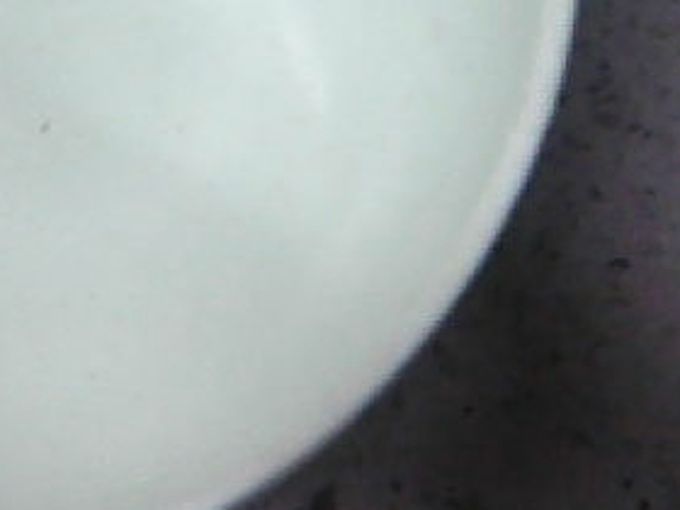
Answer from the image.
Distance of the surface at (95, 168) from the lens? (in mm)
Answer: Around 171 mm.
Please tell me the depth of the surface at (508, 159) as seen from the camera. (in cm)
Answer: Roughly 10.5 cm from the viewpoint.
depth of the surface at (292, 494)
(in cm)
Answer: Approximately 16.0 cm.
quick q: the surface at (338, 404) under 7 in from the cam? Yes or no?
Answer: Yes
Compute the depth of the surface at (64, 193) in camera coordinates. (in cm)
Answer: The camera is 17.0 cm from the surface at (64, 193).
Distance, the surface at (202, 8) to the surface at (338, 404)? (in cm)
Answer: They're about 8.8 cm apart.
